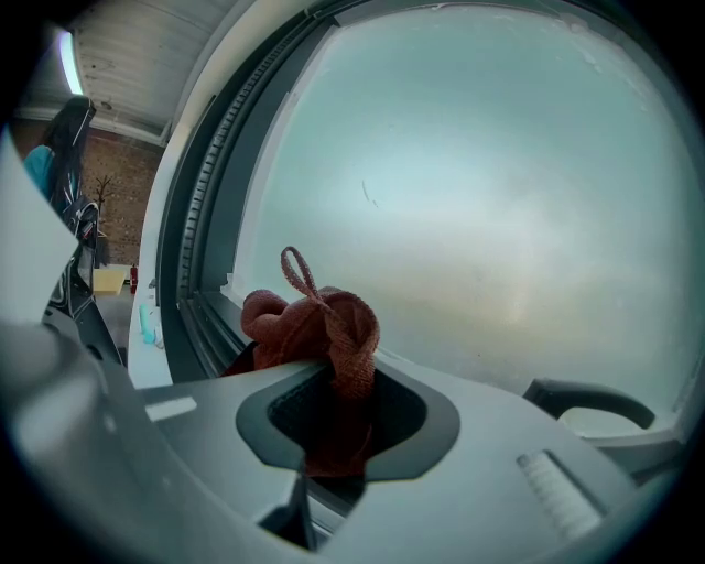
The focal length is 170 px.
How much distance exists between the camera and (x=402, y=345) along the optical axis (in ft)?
0.387

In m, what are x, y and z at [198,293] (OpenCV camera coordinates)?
(-0.239, 0.027, 0.205)

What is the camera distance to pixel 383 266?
12.9 centimetres

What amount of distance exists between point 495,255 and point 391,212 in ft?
0.271

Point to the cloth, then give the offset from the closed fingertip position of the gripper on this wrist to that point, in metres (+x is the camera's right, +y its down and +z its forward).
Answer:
[313,326], offset (-0.016, -0.023, -0.010)

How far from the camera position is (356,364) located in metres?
0.080

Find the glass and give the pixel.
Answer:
[496, 165]

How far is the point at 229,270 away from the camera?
24.6 centimetres

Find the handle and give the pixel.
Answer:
(583, 400)

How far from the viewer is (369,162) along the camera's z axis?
0.454 ft

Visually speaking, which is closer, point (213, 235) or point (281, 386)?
point (281, 386)

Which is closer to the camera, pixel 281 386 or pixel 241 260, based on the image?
pixel 281 386

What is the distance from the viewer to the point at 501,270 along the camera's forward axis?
8.9cm

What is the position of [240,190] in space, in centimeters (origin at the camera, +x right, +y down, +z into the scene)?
(-18.1, -14.1, 22.4)

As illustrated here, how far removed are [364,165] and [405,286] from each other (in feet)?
0.388

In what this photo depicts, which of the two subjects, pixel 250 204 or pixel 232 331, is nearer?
pixel 232 331

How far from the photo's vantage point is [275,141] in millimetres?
219

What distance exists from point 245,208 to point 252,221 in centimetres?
4.0

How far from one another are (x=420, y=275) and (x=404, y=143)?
0.119m

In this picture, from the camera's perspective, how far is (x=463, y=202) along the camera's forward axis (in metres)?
0.101
